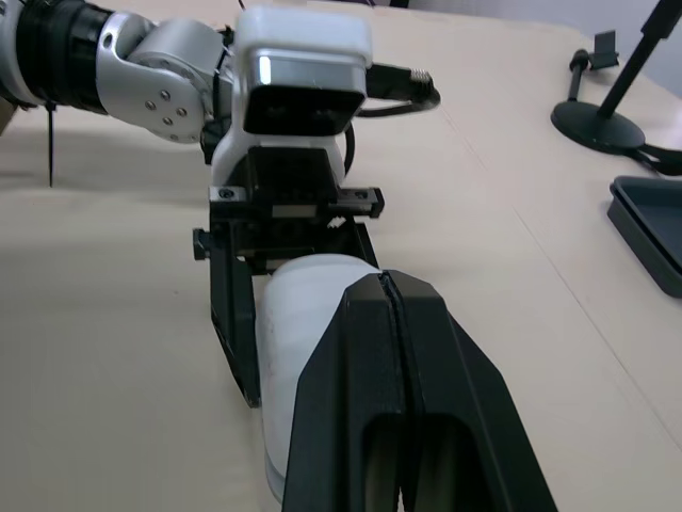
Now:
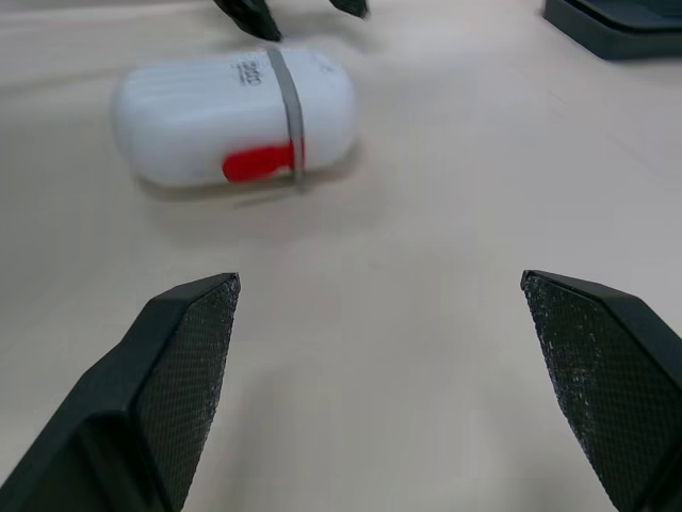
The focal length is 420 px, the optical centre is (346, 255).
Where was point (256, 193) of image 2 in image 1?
hidden
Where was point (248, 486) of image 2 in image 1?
out of view
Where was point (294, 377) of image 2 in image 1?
out of view
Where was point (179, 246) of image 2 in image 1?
out of view
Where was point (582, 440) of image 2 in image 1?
on the gripper
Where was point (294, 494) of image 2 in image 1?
out of view
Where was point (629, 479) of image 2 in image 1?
on the gripper
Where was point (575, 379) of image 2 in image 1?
on the gripper
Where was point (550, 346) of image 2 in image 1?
on the gripper
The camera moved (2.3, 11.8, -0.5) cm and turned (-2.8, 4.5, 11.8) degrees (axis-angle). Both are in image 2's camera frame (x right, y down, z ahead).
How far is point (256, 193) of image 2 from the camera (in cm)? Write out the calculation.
In image 1: hidden, so can't triangulate
Depth by eye ~ 18.5 cm
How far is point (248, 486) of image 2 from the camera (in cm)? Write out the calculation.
In image 1: out of view, so can't triangulate
Depth by eye ~ 8.3 cm
